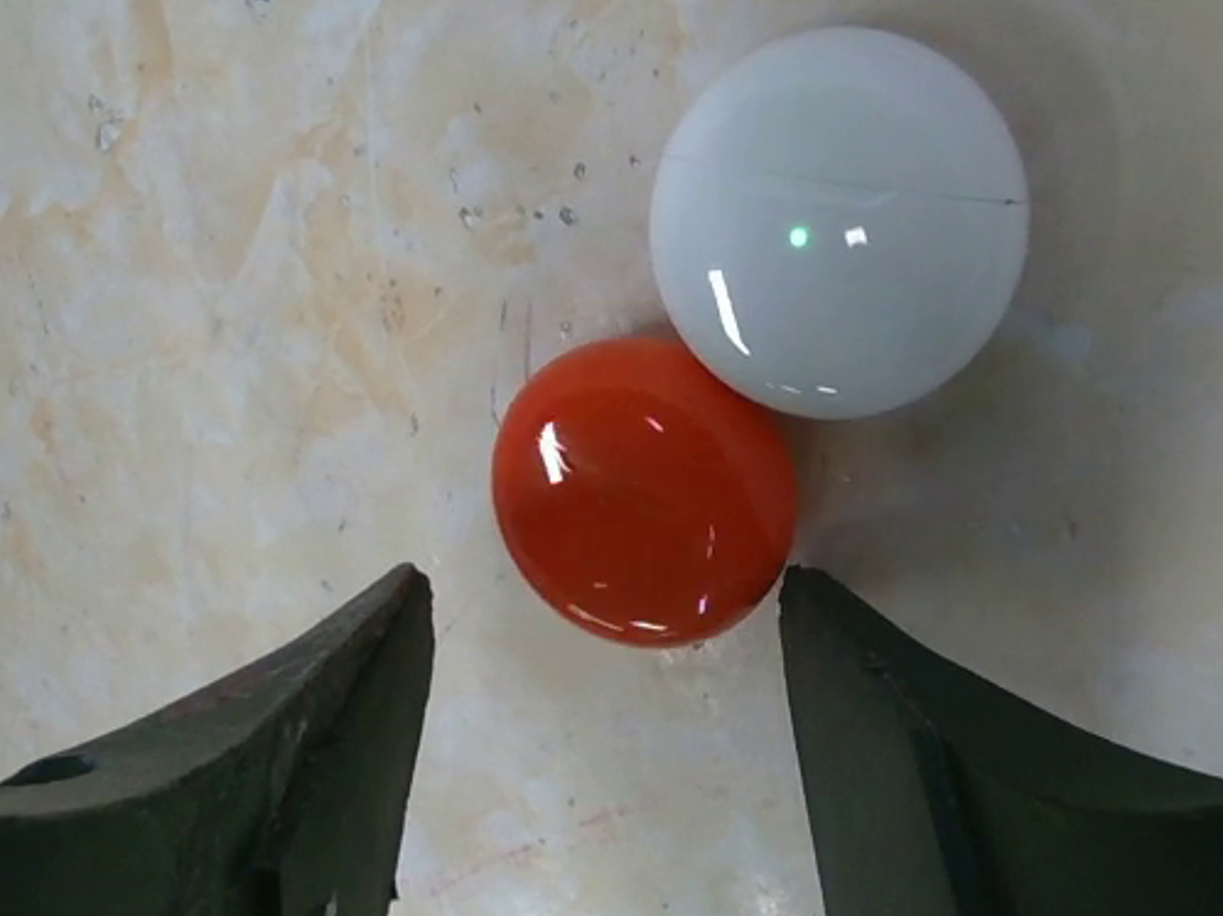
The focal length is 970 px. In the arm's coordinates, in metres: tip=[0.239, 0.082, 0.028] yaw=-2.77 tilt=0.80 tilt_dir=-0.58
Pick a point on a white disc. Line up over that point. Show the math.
White disc: at (838, 209)
Going straight down, the gripper lands at: (614, 580)
Gap right in the picture ≈ 0.033 m
Gap up in the picture ≈ 0.056 m
Picture right, in the arm's axes = (cos(yaw), sin(yaw)) = (cos(-2.77), sin(-2.77)) = (-0.932, -0.363)
Picture up, in the arm's axes = (-sin(yaw), cos(yaw)) = (0.363, -0.932)
Move = gap right × picture right + gap up × picture up = 0.033 × (-0.932, -0.363) + 0.056 × (0.363, -0.932) = (-0.010, -0.064) m
Target = tip + move = (0.239, 0.082) + (-0.010, -0.064) = (0.229, 0.018) m
Distance to move = √((-0.010)² + (-0.064)²) = 0.065 m
Lined up before the move (within 0.02 m)? 0.065 ≥ 0.02, so no
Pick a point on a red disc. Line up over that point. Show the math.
Red disc: at (642, 480)
Going straight down, the gripper lands at: (614, 580)
Gap right in the picture ≈ 0.007 m
Gap up in the picture ≈ 0.019 m
Picture right, in the arm's axes = (cos(yaw), sin(yaw)) = (cos(-2.77), sin(-2.77)) = (-0.932, -0.363)
Picture up, in the arm's axes = (-sin(yaw), cos(yaw)) = (0.363, -0.932)
Move = gap right × picture right + gap up × picture up = 0.007 × (-0.932, -0.363) + 0.019 × (0.363, -0.932) = (0.000, -0.020) m
Target = tip + move = (0.239, 0.082) + (0.000, -0.020) = (0.239, 0.062) m
Distance to move = √(0.000² + (-0.020)²) = 0.02000 m
Lined up before the move (within 0.02 m)? 0.02000 ≥ 0.02, so no
